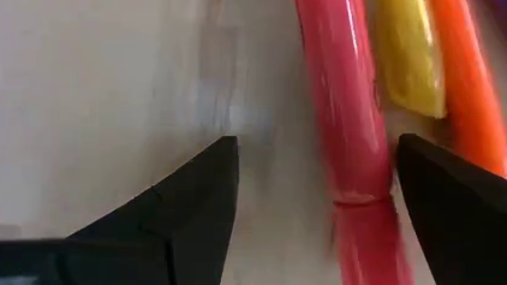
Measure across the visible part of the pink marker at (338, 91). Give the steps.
True size ≈ 1.5 cm
Endpoints: (312, 96), (374, 85)
Size in the image = √((374 - 312)² + (96 - 85)²) = 63 px
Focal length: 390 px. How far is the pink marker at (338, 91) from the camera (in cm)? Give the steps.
Distance from the camera = focal length × true size / size in the image = 390 × 1.5 / 63 = 9.3 cm
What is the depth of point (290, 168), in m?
0.11
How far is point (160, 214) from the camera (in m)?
0.06
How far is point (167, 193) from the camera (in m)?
0.07
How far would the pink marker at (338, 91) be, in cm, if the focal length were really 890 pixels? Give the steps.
Distance from the camera = focal length × true size / size in the image = 890 × 1.5 / 63 = 21.2 cm
